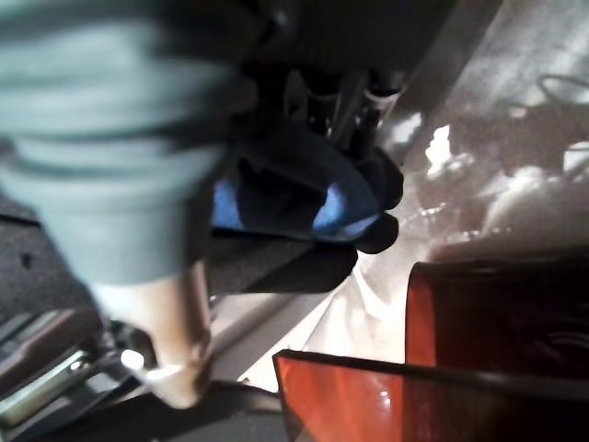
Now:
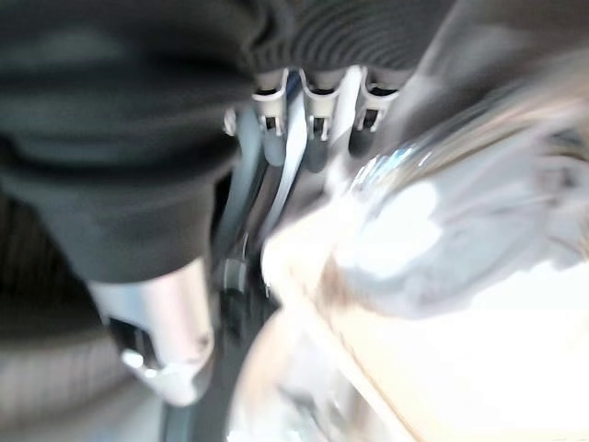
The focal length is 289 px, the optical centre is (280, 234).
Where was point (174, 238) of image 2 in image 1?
on the gripper
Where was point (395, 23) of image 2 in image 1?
on the gripper
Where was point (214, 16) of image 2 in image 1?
on the gripper
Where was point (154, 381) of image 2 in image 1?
on the gripper
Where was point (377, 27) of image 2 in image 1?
on the gripper
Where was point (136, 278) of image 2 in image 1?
on the gripper
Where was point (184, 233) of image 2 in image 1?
on the gripper
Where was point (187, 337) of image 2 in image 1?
on the gripper
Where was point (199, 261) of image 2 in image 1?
on the gripper
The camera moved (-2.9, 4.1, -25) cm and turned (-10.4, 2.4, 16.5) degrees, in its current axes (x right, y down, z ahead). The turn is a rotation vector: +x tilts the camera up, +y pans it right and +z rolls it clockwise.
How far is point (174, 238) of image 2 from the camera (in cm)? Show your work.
Same point in image 1: it moves with the camera, so can't triangulate
Depth by eye ≈ 6.7 cm
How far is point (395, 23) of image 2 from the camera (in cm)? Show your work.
Same point in image 1: it moves with the camera, so can't triangulate
Depth by eye ≈ 6.3 cm
